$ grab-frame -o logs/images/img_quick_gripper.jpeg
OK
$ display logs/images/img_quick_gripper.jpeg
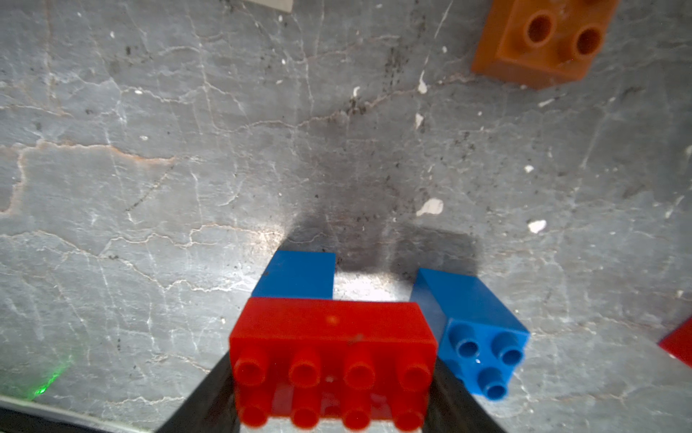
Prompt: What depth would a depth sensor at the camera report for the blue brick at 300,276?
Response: It's roughly 10.8 cm from the lens.

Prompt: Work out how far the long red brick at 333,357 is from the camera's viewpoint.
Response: 7.6 cm.

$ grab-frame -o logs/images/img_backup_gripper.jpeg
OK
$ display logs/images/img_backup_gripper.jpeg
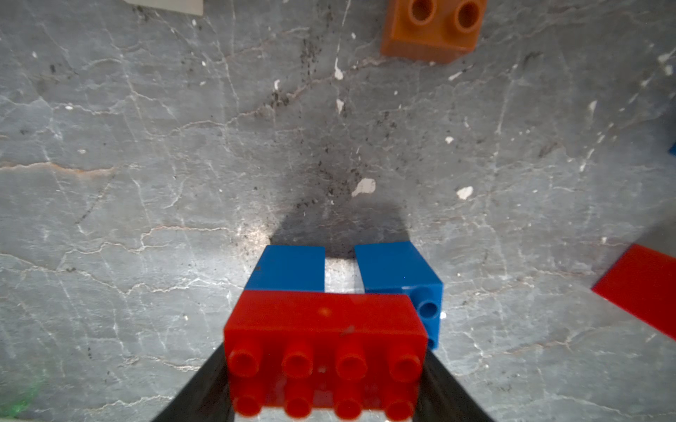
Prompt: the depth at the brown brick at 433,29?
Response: Depth: 8.5 cm.

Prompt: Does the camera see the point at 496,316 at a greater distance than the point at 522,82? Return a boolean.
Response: true

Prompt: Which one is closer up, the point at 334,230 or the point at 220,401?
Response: The point at 220,401, it seems.

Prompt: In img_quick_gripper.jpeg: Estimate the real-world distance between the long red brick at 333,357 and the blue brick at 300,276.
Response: roughly 3.9 cm

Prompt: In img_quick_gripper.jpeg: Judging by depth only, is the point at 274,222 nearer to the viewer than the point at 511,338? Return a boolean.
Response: false

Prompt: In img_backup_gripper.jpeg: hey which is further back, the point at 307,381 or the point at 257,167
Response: My answer is the point at 257,167.

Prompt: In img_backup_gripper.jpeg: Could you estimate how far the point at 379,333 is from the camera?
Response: Somewhere near 7.4 cm.

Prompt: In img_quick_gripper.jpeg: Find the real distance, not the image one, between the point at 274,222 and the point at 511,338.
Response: Somewhere around 10.9 cm.

